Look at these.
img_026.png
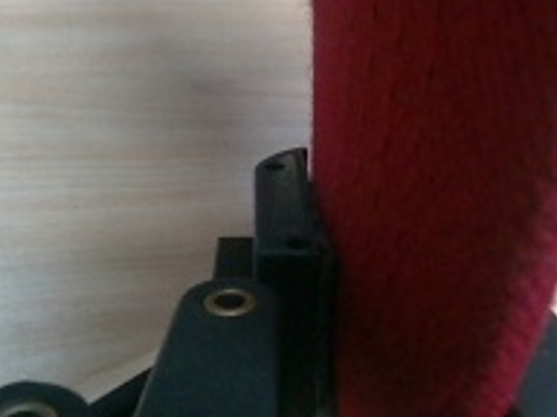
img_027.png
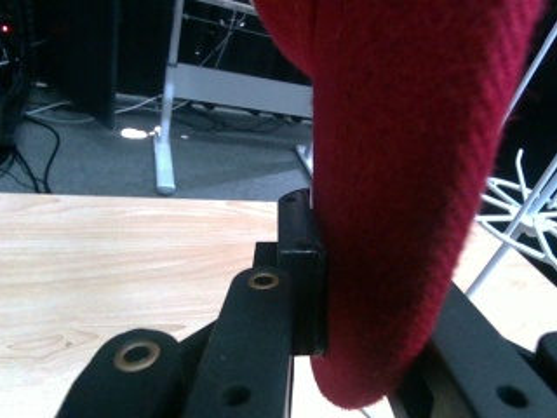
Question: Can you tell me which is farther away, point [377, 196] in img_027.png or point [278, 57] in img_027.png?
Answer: Point [278, 57] in img_027.png

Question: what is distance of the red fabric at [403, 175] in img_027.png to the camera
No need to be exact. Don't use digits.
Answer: Five centimetres

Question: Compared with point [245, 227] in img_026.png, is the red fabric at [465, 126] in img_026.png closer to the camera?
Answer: Yes

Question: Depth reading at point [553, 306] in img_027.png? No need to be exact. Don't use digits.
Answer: Fifty-four centimetres

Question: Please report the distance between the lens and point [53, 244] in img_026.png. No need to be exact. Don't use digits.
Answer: Eighteen centimetres

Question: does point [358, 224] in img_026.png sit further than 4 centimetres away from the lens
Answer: Yes

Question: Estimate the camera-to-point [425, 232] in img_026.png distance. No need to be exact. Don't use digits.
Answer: Six centimetres

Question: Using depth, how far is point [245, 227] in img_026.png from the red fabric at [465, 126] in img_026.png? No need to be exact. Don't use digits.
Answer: Sixteen centimetres

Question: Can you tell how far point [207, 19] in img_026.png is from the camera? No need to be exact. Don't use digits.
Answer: Twenty-six centimetres

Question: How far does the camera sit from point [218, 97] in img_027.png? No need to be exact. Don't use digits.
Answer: One hundred sixty-seven centimetres

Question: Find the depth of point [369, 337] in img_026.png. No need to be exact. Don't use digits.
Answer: Eight centimetres

